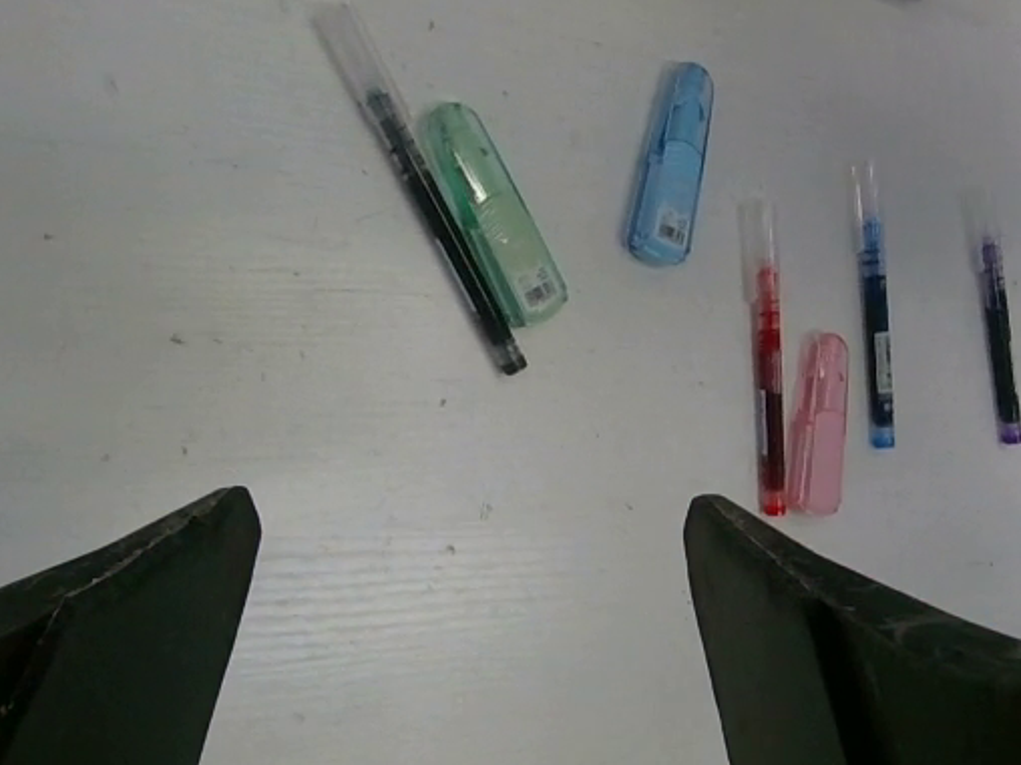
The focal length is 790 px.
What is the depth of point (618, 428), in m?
0.327
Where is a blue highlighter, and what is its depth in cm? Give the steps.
Pixel: (660, 231)
Opposite edges: (655, 264), (688, 62)
Apparent size = sqrt((688 - 655)^2 + (264 - 62)^2) = 205 px
Real size ≈ 8.6 cm
Depth = focal length * real size / apparent size = 790 * 8.6 / 205 = 33.1 cm
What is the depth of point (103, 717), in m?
0.094
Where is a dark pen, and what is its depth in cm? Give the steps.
Pixel: (338, 23)
Opposite edges: (328, 6), (523, 368)
Apparent size = sqrt((523 - 328)^2 + (368 - 6)^2) = 411 px
Real size ≈ 14.4 cm
Depth = focal length * real size / apparent size = 790 * 14.4 / 411 = 27.7 cm
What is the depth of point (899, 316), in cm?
39.8
